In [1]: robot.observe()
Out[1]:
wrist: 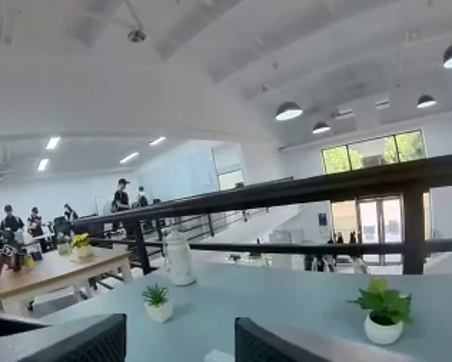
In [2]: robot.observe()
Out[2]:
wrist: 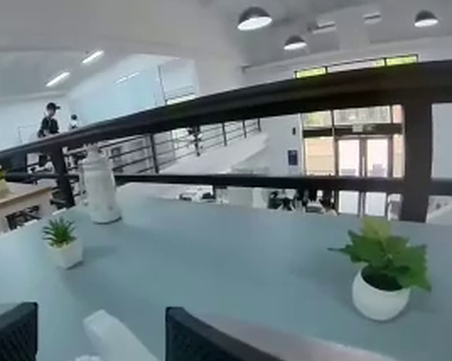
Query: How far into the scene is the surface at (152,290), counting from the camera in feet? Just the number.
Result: 1.1
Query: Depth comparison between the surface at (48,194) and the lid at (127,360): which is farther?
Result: surface at (48,194)
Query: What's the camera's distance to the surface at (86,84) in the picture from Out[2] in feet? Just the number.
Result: 16.1
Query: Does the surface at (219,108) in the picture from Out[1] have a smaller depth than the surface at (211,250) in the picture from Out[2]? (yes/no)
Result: No.
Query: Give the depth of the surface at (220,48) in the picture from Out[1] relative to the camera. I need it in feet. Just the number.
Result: 13.0
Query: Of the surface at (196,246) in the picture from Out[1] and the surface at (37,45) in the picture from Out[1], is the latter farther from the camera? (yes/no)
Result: Yes.
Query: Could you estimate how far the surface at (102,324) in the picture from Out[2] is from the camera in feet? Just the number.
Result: 0.5
